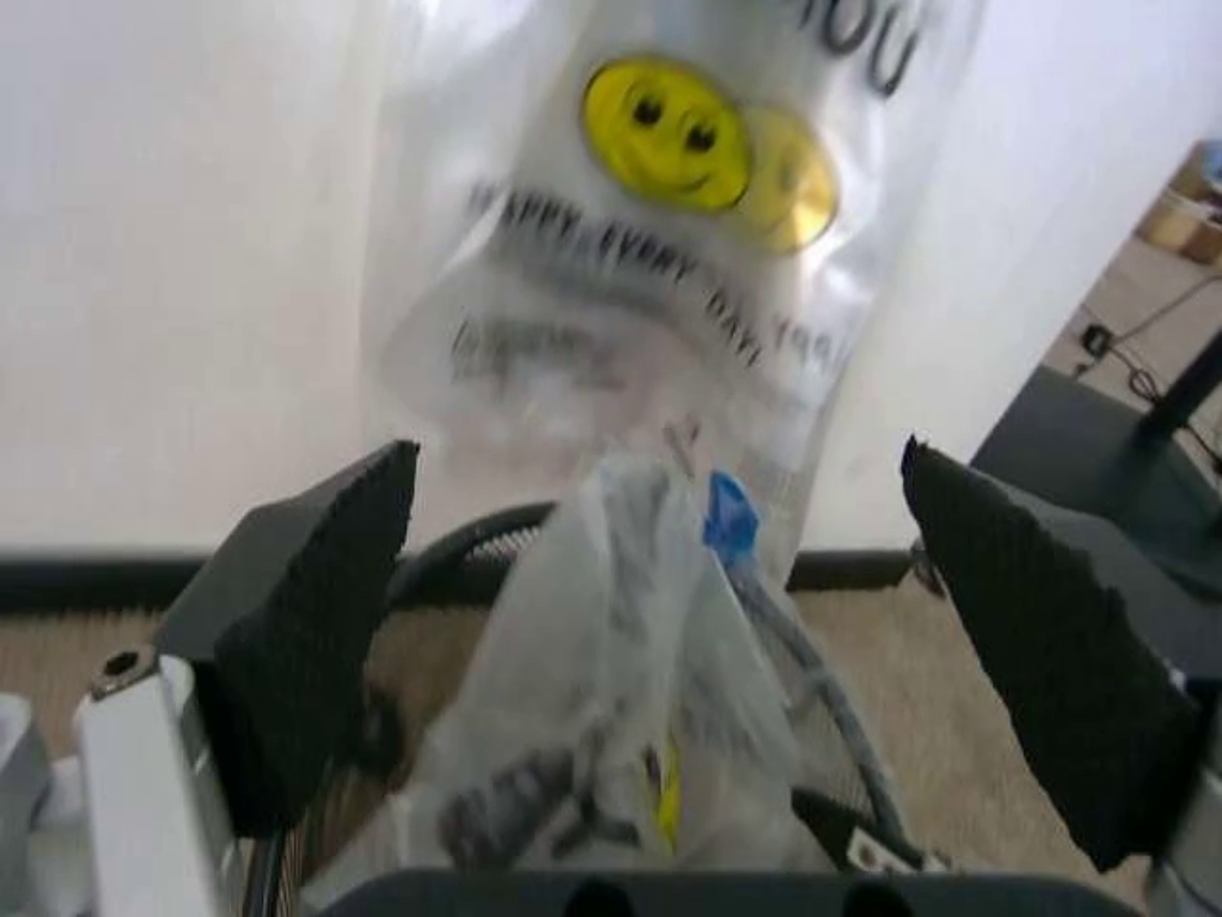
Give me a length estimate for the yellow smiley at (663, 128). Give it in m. 0.101m or so.
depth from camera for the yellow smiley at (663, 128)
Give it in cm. Maybe 36.7cm.
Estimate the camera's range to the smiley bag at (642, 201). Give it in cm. I'd say 38.6cm.
